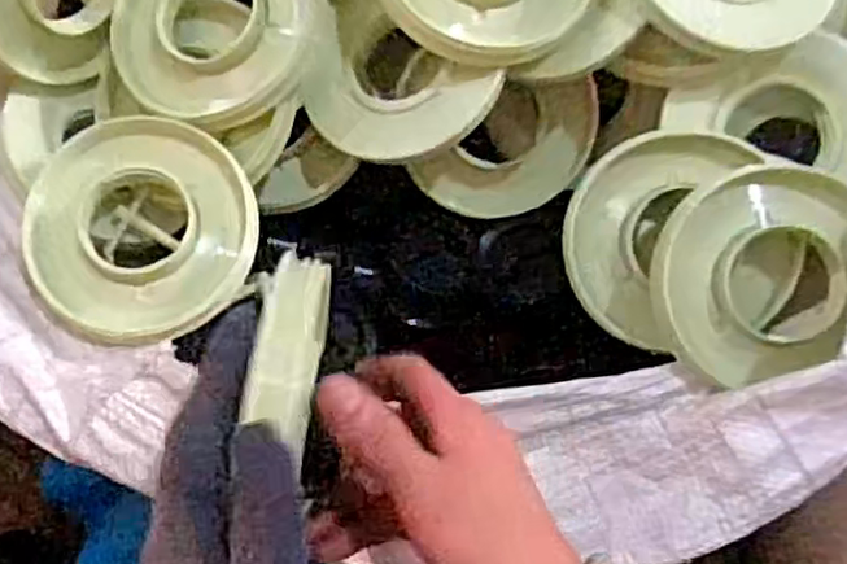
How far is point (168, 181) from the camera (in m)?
0.505
